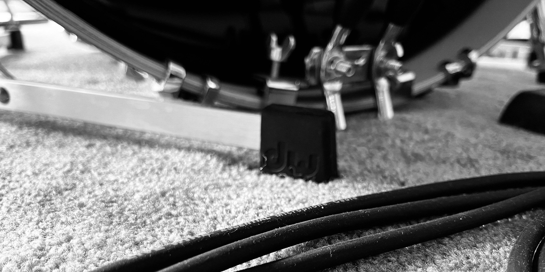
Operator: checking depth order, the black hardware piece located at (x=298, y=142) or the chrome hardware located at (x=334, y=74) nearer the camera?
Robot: black hardware piece
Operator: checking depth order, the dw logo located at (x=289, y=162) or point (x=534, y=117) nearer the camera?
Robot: dw logo located at (x=289, y=162)
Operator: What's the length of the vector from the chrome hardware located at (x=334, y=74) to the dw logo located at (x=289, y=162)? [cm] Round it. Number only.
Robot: 9
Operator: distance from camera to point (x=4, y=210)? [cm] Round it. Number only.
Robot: 20
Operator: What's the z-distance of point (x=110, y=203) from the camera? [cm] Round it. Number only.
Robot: 21
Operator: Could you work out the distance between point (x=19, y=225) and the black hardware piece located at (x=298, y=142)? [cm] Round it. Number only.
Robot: 12
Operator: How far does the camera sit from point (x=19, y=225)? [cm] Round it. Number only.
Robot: 19
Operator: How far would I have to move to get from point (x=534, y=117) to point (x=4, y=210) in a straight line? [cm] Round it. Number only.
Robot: 33
